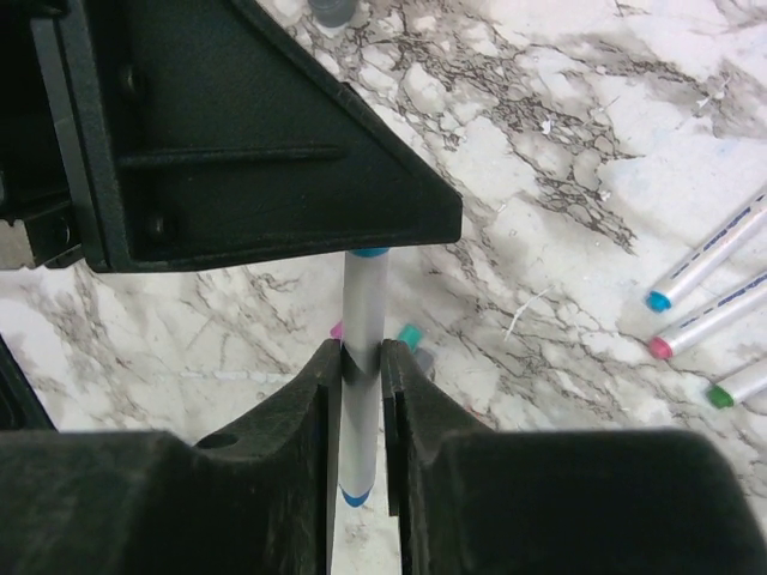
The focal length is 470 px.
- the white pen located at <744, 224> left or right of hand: Right.
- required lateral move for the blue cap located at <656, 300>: Right.
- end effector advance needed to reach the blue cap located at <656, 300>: 0.076 meters.
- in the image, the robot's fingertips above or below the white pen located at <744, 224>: Below.
